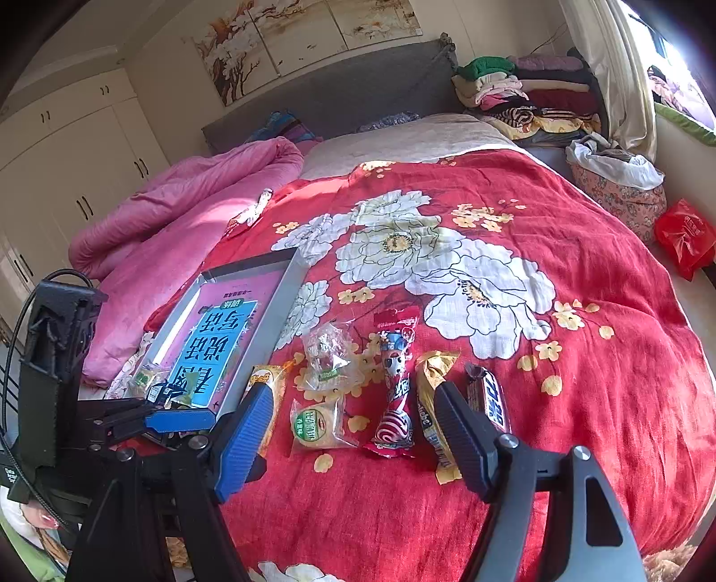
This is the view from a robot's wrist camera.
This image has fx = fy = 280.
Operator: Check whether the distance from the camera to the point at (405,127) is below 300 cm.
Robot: Yes.
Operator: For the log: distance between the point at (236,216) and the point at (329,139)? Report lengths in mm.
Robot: 1528 mm
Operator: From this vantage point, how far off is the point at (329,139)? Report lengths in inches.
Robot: Maybe 69.4 in.
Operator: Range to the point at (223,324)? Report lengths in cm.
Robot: It's roughly 35.6 cm from the lens.
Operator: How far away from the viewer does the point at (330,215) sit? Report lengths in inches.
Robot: The point at (330,215) sits about 19.5 in away.
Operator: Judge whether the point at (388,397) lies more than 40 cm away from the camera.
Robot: No.
